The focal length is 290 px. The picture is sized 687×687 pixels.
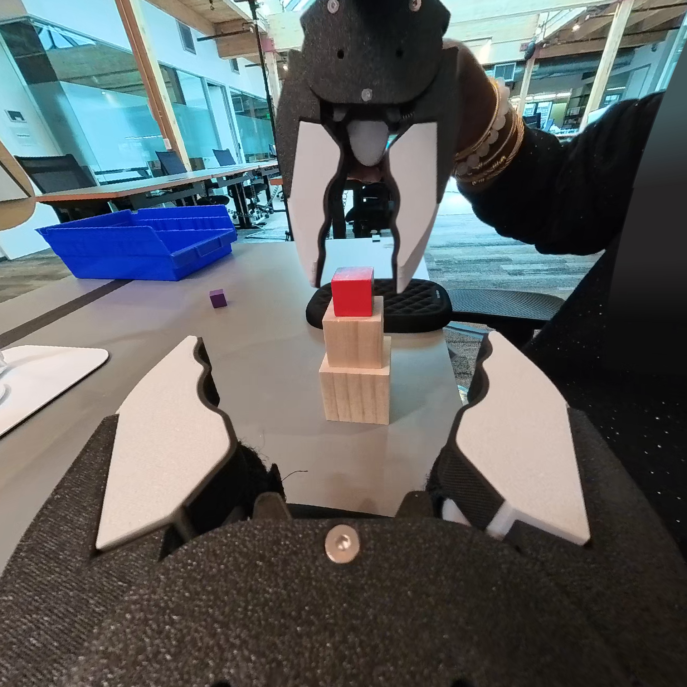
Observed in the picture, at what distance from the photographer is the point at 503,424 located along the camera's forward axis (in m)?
0.076

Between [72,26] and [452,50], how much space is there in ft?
21.324

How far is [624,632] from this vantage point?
0.043 meters

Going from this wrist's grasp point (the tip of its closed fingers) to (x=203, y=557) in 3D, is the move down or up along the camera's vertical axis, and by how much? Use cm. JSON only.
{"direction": "down", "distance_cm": 4.4}

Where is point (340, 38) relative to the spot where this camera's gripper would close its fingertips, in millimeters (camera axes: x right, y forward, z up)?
(-1, 2, 147)

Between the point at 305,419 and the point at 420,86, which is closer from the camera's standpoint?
the point at 420,86

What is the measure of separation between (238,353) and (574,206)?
392 mm

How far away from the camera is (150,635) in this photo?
0.041 metres

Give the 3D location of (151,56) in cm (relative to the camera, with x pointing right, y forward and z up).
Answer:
(-228.3, 343.4, 341.7)

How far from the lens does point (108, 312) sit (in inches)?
17.60

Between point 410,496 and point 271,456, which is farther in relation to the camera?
point 271,456

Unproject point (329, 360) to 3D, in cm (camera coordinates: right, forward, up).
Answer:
(-1.0, 20.8, -1.3)

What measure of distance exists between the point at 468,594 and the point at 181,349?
0.109 metres

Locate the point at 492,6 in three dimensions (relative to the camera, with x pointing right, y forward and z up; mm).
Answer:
(2269, 4388, 5124)

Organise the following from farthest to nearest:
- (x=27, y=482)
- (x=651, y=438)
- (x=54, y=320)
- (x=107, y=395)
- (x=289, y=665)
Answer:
(x=54, y=320) > (x=107, y=395) > (x=27, y=482) > (x=651, y=438) > (x=289, y=665)

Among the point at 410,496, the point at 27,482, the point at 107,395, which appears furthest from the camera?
the point at 107,395

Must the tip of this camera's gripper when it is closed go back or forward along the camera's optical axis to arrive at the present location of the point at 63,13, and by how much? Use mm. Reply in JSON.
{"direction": "forward", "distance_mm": 3539}

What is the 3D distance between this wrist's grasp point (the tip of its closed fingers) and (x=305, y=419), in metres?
0.120

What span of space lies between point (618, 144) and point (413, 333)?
25.3cm

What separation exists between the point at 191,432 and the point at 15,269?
505.5 cm

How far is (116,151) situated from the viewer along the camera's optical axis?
4527mm

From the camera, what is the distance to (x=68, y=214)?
2.148 m

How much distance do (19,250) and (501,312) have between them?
5726mm

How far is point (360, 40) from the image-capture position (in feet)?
0.477

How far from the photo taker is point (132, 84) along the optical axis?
4.544 metres

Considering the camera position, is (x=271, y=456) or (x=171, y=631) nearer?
(x=171, y=631)

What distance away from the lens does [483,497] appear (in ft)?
0.207
